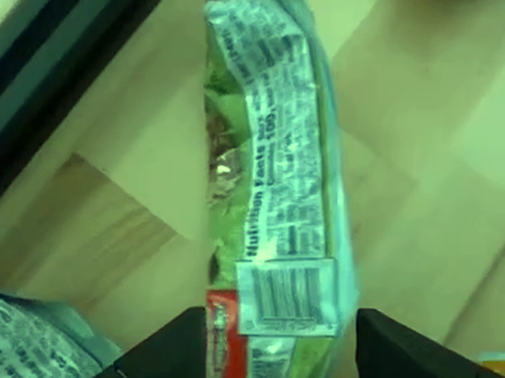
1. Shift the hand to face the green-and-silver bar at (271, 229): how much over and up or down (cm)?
Left: 0 cm, then up: 2 cm
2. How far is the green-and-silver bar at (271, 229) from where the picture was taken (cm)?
11 cm
